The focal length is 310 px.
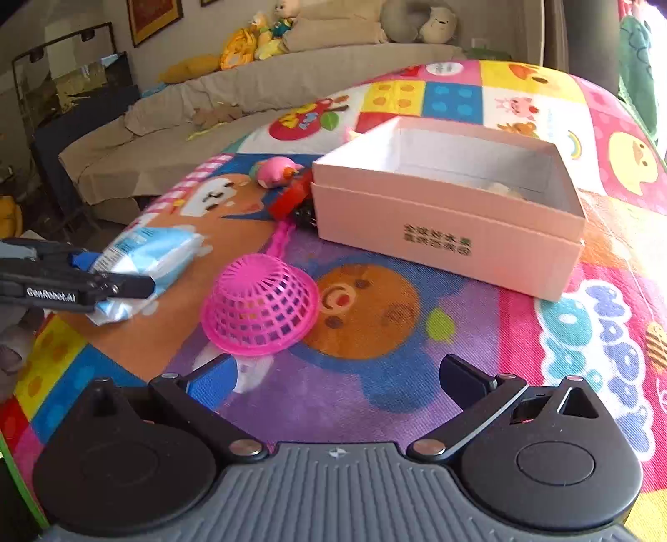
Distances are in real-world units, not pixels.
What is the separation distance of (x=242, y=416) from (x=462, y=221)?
174 mm

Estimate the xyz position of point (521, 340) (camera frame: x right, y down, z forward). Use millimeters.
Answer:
(114, 36, 166)

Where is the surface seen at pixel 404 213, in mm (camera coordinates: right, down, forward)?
(45, -45, 202)

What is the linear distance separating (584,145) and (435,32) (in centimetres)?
92.9

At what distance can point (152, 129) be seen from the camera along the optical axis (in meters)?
1.685

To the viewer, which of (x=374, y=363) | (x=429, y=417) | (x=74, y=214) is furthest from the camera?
(x=74, y=214)

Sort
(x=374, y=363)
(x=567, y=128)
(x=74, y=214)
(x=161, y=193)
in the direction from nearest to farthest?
(x=374, y=363)
(x=567, y=128)
(x=161, y=193)
(x=74, y=214)

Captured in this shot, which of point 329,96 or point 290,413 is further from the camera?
point 329,96

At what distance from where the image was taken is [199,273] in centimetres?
25.3

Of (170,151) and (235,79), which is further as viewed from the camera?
(235,79)

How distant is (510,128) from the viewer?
379mm

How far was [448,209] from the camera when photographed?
0.607ft

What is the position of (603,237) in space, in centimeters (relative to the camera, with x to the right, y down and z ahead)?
(27.2, -4.6, 22.9)

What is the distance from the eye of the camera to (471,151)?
31.5 centimetres

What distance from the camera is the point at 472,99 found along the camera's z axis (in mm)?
407

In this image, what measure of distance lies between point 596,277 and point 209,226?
381 millimetres

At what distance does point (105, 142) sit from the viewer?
61.84 inches

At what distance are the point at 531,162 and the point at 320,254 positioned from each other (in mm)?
264

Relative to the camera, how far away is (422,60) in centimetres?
91.5

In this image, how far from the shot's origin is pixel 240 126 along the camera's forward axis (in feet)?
3.643

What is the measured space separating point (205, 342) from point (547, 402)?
7.63 inches

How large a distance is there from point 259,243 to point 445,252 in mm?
163

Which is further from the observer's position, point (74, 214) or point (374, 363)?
point (74, 214)
